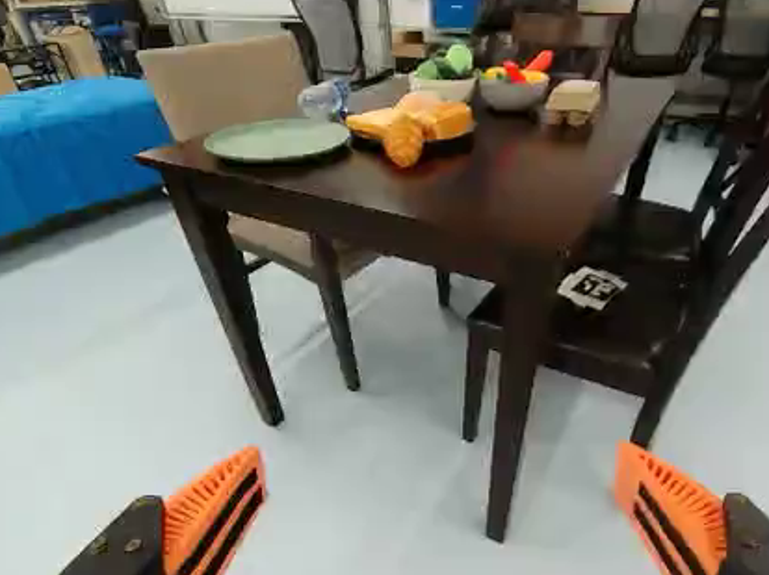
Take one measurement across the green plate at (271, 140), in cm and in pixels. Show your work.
Physical span ~ 25.6 cm
Opposite edges: (205, 140), (348, 140)
Apparent span = 348 - 205 = 143 px
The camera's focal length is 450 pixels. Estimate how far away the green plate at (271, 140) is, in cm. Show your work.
Distance from the camera = focal length * physical span / apparent span = 450 * 25.6 / 143 = 80.6 cm
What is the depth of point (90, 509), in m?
1.039
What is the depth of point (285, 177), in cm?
69.1
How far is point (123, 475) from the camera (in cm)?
110.7
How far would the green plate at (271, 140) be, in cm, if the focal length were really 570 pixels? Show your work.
Distance from the camera = focal length * physical span / apparent span = 570 * 25.6 / 143 = 102.0 cm
